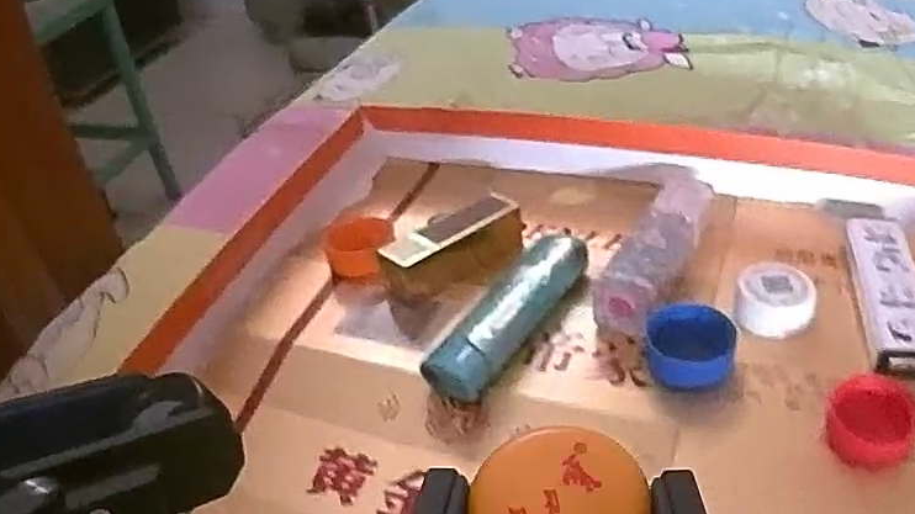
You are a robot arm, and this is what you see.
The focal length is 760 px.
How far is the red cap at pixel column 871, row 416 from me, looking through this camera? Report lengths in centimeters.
Maybe 22.7 cm.
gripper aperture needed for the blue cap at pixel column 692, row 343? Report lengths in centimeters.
3.0 cm wide.
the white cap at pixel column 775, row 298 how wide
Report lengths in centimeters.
Around 2.9 cm across.
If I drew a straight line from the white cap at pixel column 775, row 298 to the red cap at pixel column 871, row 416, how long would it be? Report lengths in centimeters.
Close to 5.5 cm.
